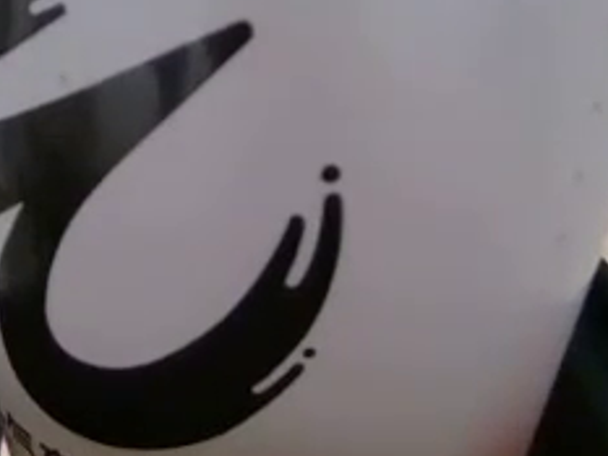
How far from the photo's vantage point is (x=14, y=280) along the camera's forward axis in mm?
69

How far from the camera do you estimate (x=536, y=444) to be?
0.099m

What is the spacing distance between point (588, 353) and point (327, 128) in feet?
0.157

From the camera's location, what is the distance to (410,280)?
67 mm

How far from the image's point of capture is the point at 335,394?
70 mm

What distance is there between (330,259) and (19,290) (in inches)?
1.03

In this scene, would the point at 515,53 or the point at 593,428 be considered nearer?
the point at 515,53

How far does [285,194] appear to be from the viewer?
62mm

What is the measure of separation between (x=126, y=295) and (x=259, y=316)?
0.035 feet

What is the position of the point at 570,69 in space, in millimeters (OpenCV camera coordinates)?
(18, -11, 63)

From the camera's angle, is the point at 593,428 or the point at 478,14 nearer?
the point at 478,14

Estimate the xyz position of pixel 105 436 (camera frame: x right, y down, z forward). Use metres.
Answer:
(-0.018, 0.018, 0.074)

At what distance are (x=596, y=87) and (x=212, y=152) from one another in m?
0.029

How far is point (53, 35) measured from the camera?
58mm

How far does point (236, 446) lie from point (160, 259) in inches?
0.74

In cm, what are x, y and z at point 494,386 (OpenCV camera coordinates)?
(1.6, 1.4, 7.8)

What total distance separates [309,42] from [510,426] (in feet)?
0.150

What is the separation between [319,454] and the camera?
0.074 m

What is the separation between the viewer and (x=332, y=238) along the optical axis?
6.4 cm

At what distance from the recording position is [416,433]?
0.247 ft
